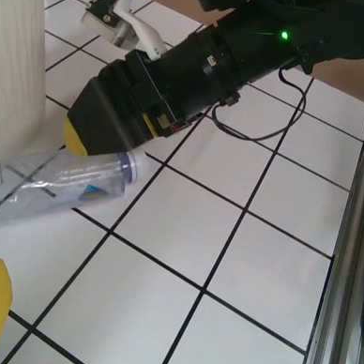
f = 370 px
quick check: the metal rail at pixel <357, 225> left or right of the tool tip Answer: right
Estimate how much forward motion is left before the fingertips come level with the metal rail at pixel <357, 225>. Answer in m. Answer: approximately 0.255 m
